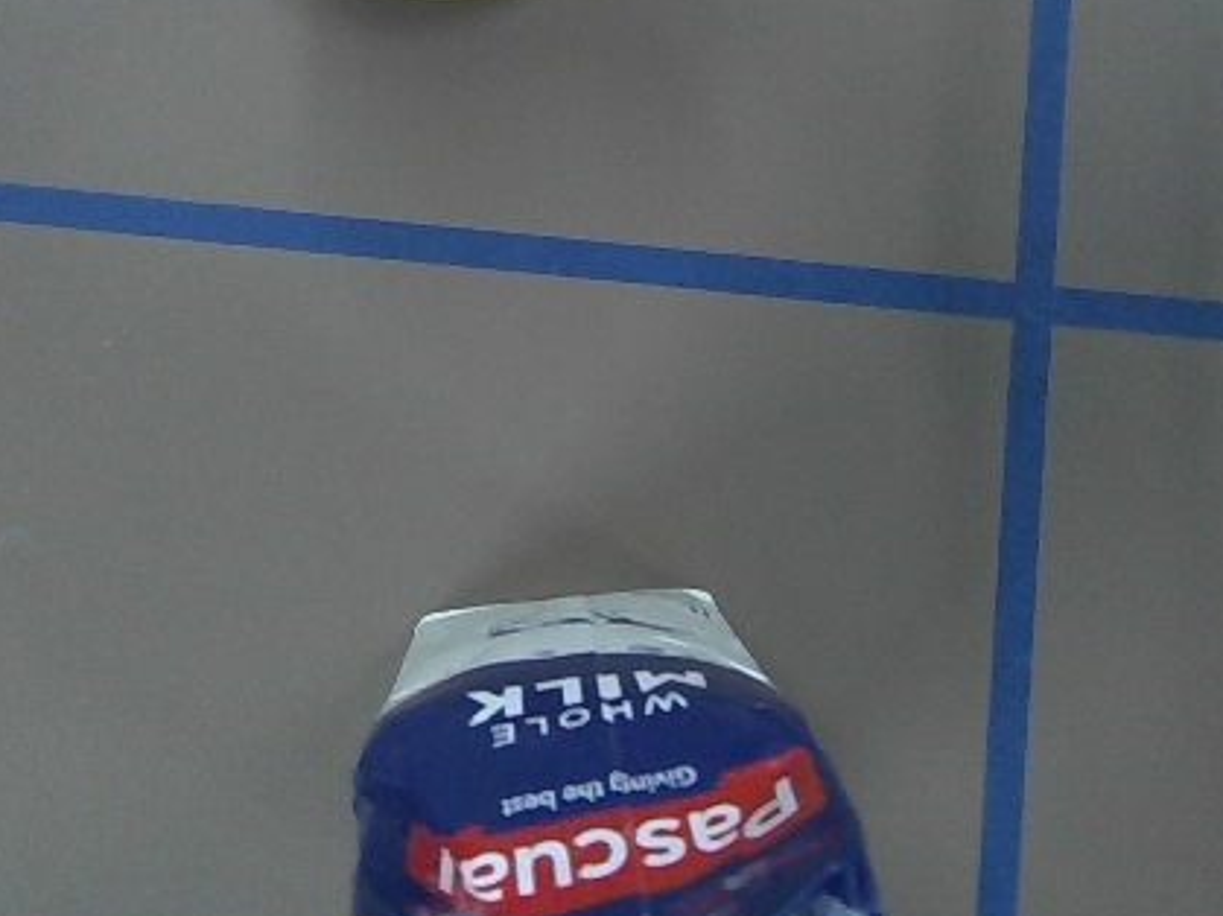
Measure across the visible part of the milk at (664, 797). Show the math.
True span ≈ 6.7 cm
Edges: (354, 797), (847, 797)
Span in the image = 847 − 354 = 493 px
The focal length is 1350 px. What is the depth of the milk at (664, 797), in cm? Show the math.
Depth = focal length × true span ÷ span in the image = 1350 × 6.7 ÷ 493 = 18.3 cm
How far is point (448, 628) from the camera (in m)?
0.32
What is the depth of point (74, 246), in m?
0.34
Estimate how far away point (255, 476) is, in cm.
34.0
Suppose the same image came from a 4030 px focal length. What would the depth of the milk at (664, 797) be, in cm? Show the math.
Depth = focal length × true span ÷ span in the image = 4030 × 6.7 ÷ 493 = 54.8 cm
